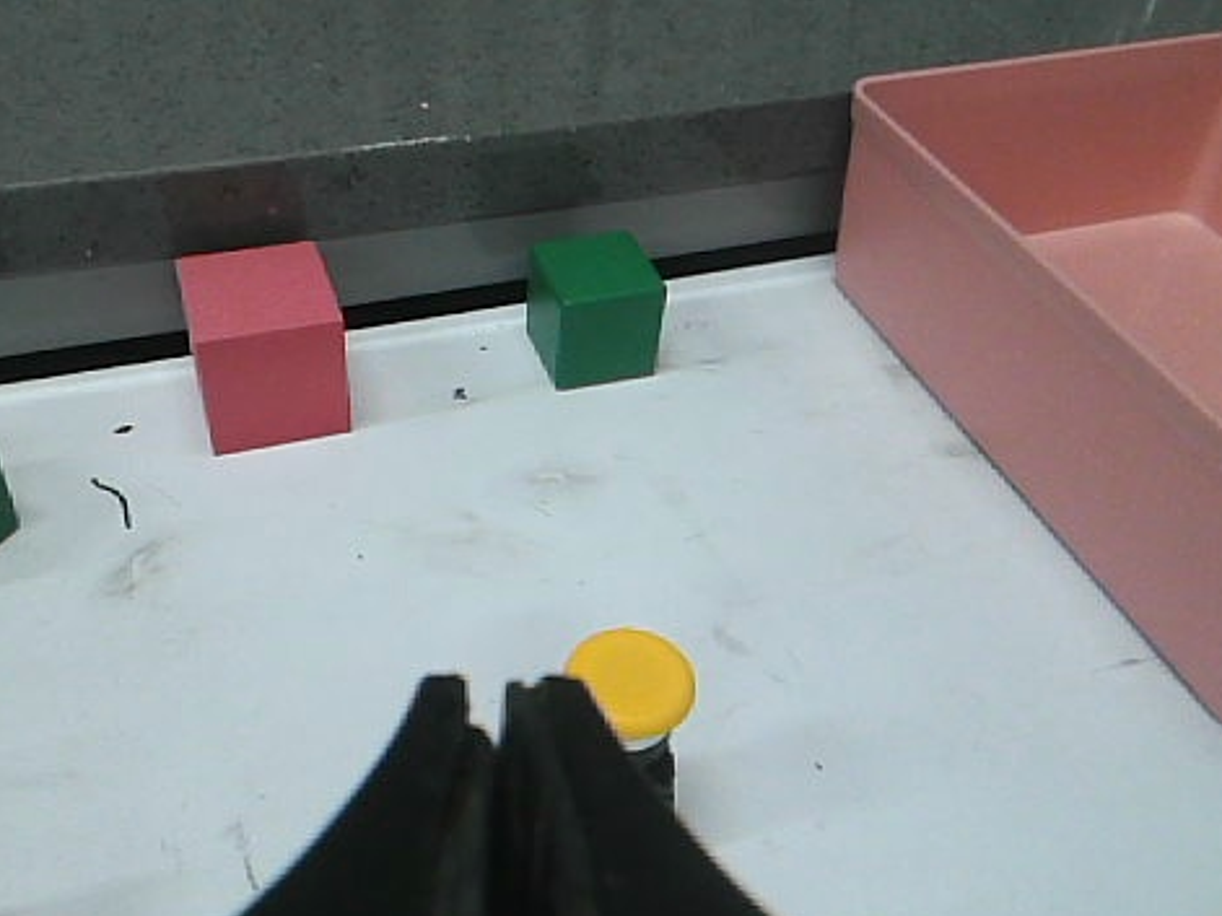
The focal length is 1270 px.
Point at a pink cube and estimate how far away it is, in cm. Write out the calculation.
Location: (268, 346)
Endpoints: (251, 246), (288, 443)
Apparent size = √((288 − 251)² + (443 − 246)²) = 200 px
Real size ≈ 8.5 cm
Distance = focal length × real size / apparent size = 1270 × 8.5 / 200 = 54.0 cm
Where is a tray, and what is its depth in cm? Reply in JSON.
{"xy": [1137, 356], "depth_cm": 44.2}
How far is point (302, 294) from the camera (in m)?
0.522
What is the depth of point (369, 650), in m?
0.467
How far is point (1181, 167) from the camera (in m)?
0.674
